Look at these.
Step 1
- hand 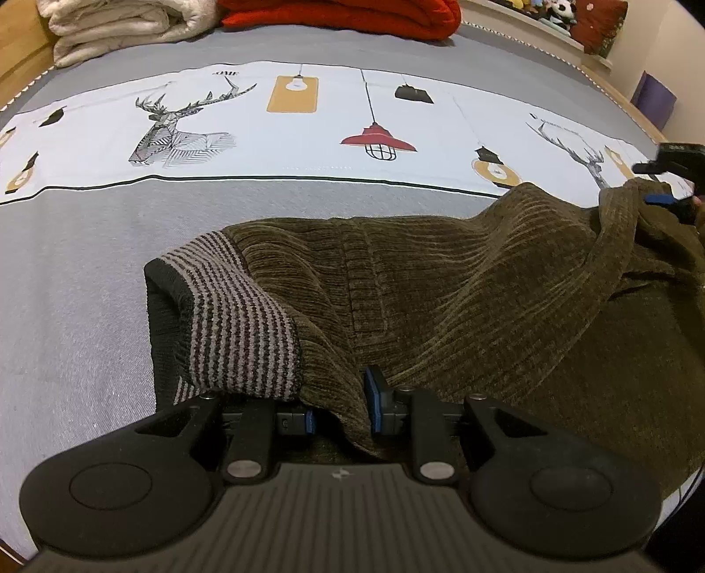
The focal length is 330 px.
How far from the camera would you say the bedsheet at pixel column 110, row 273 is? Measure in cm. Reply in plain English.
About 20.4 cm from the camera.
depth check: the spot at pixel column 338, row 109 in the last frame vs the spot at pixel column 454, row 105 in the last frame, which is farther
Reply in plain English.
The spot at pixel column 454, row 105 in the last frame is more distant.
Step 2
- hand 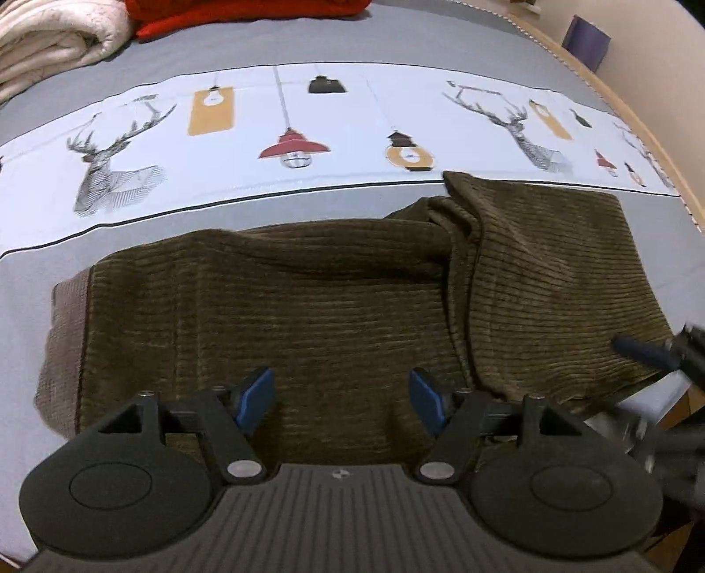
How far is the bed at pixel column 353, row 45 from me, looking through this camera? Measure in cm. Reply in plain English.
The depth is 51.3 cm.
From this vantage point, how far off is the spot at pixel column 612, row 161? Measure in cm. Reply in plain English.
It's roughly 48.5 cm from the lens.
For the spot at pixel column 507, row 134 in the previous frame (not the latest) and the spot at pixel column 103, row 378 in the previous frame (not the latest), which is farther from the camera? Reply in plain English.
The spot at pixel column 507, row 134 in the previous frame (not the latest) lies farther out.
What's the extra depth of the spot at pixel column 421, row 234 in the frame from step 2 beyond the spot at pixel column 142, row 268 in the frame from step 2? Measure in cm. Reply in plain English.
3.7 cm farther.
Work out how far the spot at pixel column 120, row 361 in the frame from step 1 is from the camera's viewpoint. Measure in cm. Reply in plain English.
The camera is 17.2 cm from the spot at pixel column 120, row 361 in the frame from step 1.
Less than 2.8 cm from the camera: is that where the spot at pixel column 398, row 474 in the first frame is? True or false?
false
